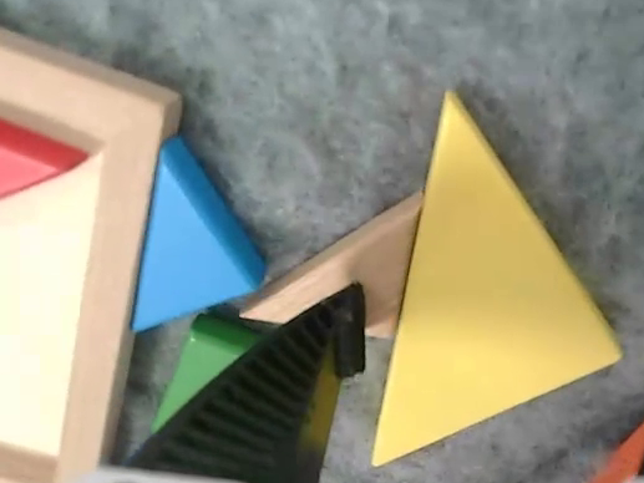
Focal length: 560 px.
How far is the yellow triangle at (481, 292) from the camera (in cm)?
11.4
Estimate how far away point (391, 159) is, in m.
0.11
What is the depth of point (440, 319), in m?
0.12
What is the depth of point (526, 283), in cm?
11.2
